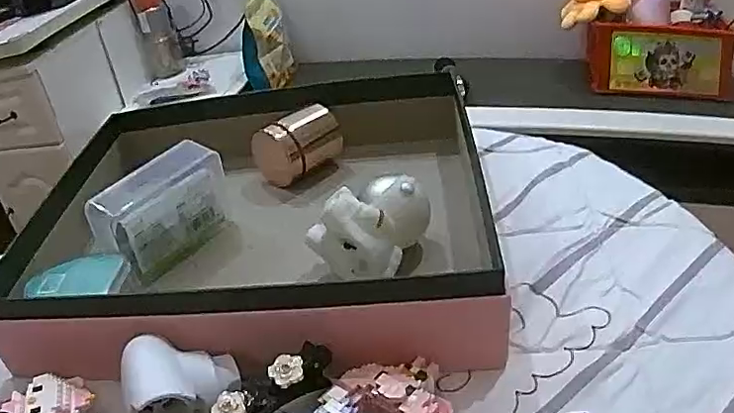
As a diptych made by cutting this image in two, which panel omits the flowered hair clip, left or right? Right
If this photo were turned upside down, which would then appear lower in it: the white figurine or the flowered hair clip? The white figurine
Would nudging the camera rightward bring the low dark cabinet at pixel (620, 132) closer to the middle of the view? Yes
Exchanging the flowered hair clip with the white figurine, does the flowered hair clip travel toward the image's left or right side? Right
